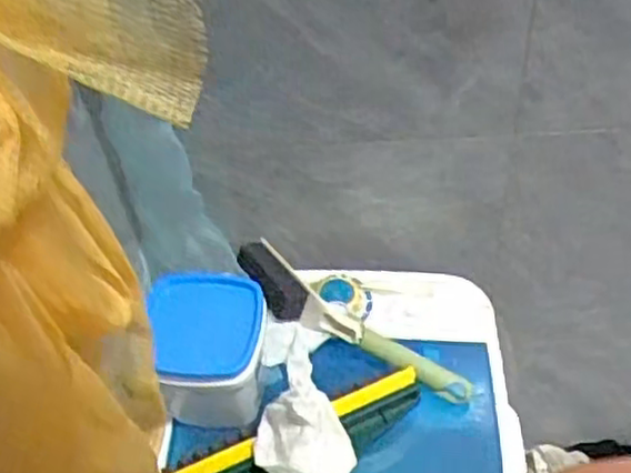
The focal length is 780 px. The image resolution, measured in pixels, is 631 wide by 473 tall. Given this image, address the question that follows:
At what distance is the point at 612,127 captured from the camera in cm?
72.1

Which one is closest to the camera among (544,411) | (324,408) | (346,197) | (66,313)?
(66,313)

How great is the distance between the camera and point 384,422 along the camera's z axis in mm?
645

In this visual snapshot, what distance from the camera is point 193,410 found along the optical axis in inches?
26.46

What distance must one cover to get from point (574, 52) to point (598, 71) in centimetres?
2.9

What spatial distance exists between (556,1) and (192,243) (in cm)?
38.2

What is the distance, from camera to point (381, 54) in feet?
2.234

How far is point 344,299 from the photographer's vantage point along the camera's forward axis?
2.457 ft

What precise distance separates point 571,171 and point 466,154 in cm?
11.2

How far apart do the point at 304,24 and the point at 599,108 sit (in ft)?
0.900

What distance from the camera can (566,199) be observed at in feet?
2.596

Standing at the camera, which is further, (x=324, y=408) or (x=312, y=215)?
(x=312, y=215)

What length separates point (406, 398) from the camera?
2.131ft

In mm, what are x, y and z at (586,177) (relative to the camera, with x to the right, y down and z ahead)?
(271, -60, 774)

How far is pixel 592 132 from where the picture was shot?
72.3cm

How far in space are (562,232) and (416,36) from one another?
0.296 meters

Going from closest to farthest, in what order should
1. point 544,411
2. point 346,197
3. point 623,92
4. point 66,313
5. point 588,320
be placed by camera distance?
point 66,313 < point 623,92 < point 346,197 < point 588,320 < point 544,411

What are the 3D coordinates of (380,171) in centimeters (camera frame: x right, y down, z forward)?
(6.4, -6.4, 76.6)

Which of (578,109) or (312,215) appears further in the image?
(312,215)

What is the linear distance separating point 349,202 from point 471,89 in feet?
0.583

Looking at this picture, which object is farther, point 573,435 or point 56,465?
point 573,435

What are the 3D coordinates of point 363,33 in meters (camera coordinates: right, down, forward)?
(0.041, -0.171, 0.657)

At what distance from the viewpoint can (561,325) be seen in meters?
0.918
